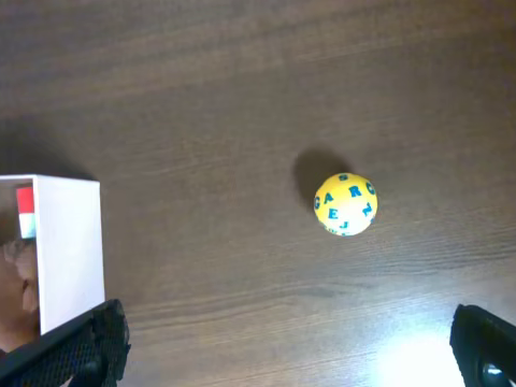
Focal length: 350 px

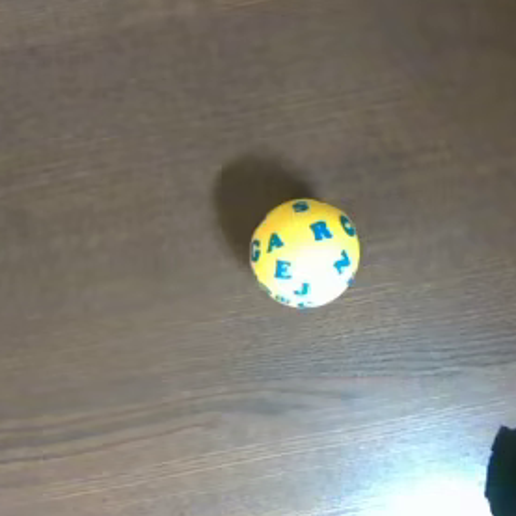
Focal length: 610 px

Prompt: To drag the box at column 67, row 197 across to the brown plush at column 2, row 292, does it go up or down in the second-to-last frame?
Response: down

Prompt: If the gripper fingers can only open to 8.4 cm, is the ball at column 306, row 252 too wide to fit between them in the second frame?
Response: nope

